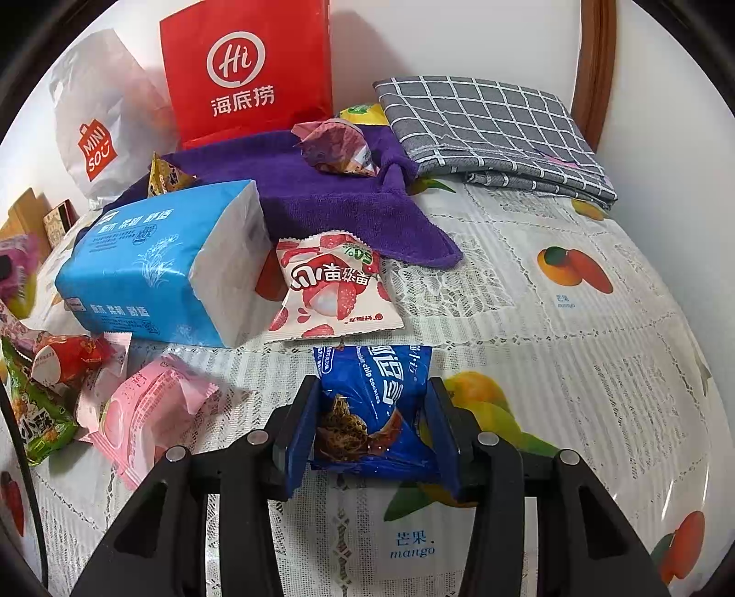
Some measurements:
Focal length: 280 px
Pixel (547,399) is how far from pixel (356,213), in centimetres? About 15 cm apart.
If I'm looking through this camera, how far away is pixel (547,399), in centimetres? The camera is 12 cm from pixel (547,399).
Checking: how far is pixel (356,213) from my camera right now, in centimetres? Depth: 17 cm.
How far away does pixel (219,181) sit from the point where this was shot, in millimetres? Pixel (219,181) sits about 275 mm away.
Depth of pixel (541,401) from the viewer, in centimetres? I'd say 12 cm.
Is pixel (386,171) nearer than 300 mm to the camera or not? yes
